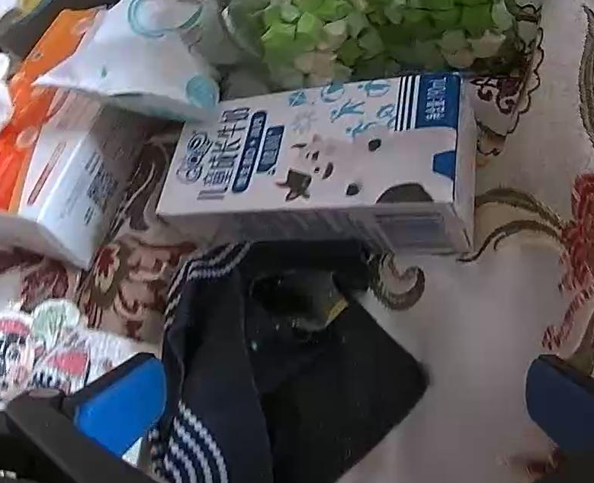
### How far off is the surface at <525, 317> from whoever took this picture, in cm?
Its depth is about 16.2 cm.

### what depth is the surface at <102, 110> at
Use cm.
Maybe 23.5 cm.

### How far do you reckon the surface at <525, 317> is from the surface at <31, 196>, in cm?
About 19.5 cm apart.

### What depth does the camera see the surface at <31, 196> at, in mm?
Somewhere near 219 mm.

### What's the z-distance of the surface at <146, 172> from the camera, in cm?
I'd say 25.3 cm.

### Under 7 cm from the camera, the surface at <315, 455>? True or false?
false

